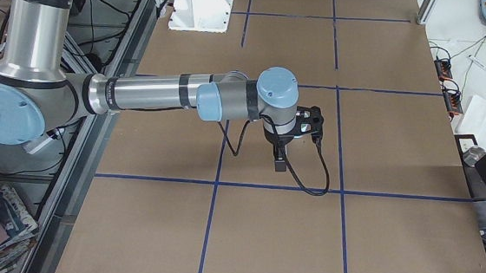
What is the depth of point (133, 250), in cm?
91.2
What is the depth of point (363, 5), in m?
1.516
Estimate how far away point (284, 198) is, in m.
0.997
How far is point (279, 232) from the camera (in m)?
0.939
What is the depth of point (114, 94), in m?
0.715
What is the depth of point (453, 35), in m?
1.559
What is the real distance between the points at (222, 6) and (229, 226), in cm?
94.0
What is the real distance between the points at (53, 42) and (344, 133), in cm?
87.6
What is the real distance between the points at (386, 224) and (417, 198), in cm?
13.8
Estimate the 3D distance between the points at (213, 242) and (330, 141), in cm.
48.8
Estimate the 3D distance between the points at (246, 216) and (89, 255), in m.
0.448
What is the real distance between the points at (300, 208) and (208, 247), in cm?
28.9
